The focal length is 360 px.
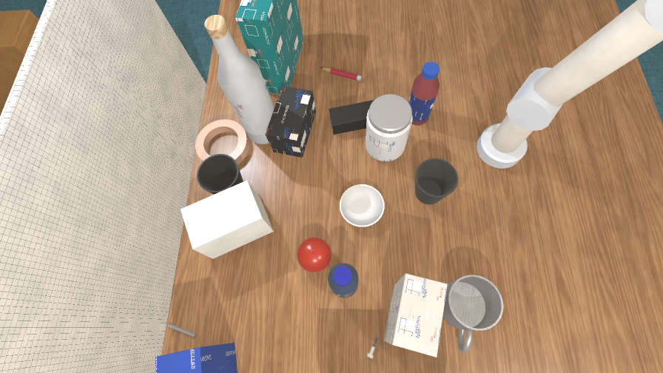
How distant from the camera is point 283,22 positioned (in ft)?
2.352

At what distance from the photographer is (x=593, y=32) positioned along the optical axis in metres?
0.839

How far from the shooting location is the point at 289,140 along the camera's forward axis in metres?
0.704

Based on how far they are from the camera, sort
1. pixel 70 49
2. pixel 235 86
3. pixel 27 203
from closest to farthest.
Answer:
pixel 235 86, pixel 27 203, pixel 70 49

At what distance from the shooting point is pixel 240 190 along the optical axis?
2.107 ft

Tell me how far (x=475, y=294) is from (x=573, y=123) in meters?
0.431

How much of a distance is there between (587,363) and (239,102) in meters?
0.741

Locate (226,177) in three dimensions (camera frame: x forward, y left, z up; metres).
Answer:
(0.755, 0.222, 0.018)

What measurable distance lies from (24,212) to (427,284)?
0.767m

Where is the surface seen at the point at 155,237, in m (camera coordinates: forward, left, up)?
(1.156, 0.572, -0.164)

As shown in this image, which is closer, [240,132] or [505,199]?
[505,199]

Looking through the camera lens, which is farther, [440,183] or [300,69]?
[300,69]

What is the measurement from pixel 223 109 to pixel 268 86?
0.118 m

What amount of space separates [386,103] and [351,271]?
30.7 cm

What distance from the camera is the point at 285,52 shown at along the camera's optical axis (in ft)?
2.495

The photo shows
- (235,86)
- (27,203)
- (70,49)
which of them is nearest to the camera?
(235,86)

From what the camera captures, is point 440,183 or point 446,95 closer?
point 440,183

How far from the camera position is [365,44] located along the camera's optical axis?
0.868 metres

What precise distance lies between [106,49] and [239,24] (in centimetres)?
52.3

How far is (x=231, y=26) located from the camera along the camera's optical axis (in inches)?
36.08

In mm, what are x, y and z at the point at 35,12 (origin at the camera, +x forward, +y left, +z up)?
(1953, 1624, 955)

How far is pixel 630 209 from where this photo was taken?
0.682 meters

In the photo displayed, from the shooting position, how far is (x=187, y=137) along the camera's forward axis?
139.4cm
